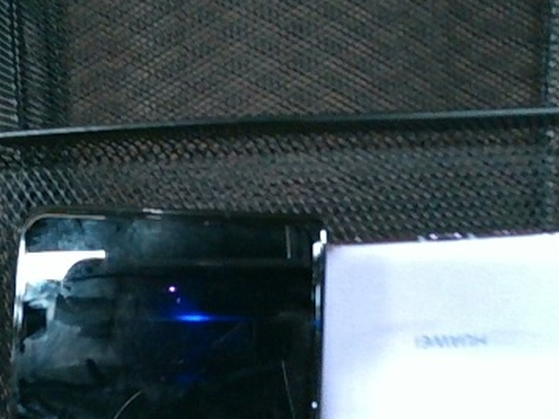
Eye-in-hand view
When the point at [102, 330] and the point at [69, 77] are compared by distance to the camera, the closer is the point at [102, 330].
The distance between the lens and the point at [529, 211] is 31 centimeters.
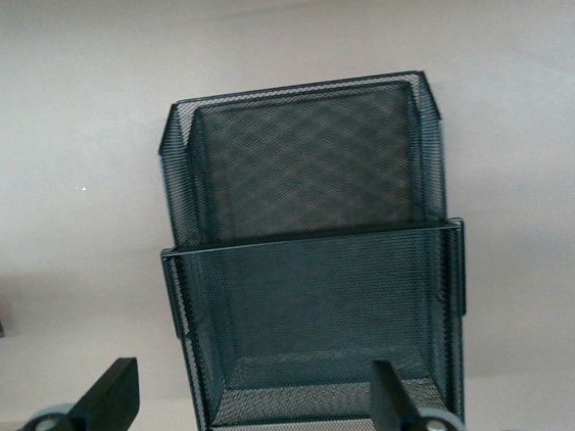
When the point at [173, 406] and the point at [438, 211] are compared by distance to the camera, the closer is the point at [438, 211].
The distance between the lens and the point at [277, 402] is 43 centimeters.
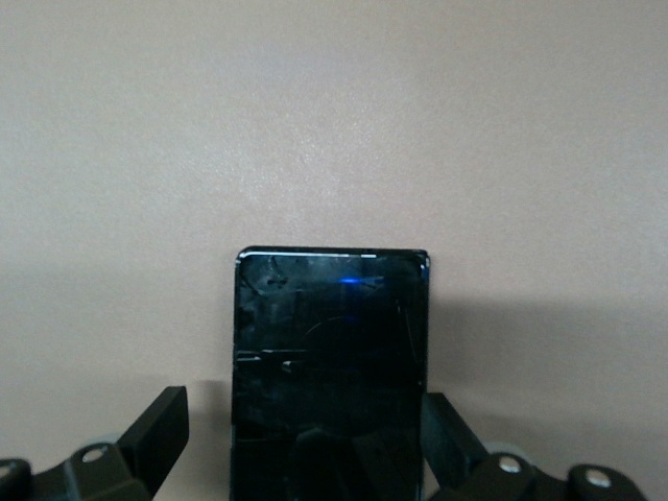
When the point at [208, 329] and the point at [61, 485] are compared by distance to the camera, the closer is the point at [61, 485].
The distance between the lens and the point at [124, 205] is 17 centimeters.
